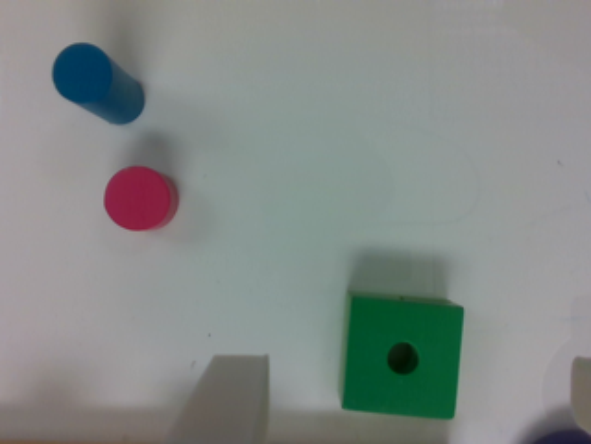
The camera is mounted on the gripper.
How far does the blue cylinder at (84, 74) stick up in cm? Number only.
5.7
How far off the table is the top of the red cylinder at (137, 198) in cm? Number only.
2.5
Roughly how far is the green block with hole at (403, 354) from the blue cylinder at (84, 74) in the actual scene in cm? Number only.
22.3
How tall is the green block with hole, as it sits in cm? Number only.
3.0
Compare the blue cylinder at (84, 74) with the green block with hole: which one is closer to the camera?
blue cylinder
